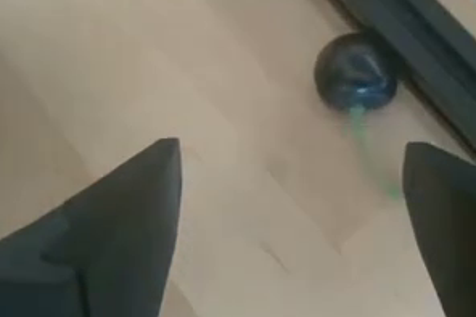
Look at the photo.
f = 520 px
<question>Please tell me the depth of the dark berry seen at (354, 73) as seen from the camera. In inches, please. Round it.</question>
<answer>~6 inches</answer>
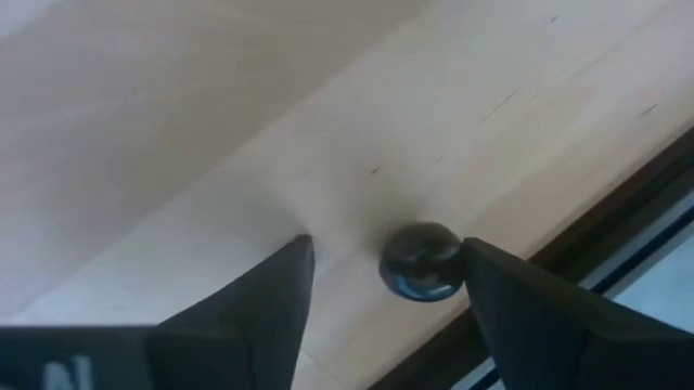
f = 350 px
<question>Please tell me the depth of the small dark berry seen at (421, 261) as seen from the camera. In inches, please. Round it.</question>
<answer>~4 inches</answer>
